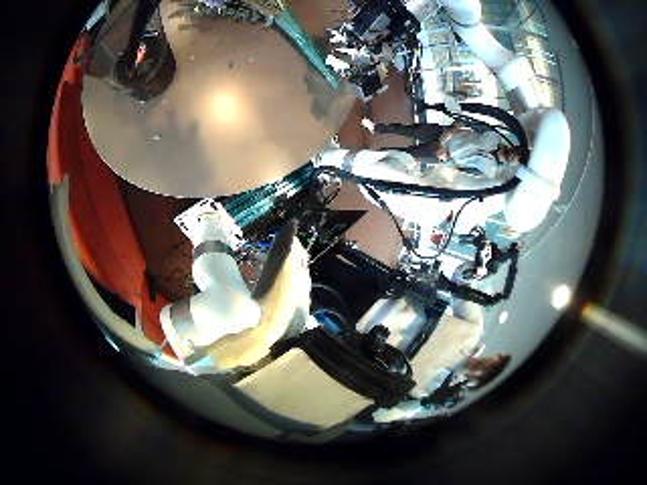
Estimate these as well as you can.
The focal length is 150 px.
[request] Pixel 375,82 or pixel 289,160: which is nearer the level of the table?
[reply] pixel 289,160
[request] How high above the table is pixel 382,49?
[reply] 203 mm
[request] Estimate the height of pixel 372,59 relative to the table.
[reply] 185 mm
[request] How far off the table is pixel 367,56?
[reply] 176 mm
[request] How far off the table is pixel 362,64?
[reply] 171 mm
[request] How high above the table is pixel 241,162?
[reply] 0 mm
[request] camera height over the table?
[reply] 366 mm
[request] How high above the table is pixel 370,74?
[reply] 192 mm
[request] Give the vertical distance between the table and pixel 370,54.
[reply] 180 mm
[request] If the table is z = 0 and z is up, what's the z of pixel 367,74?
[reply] 188 mm
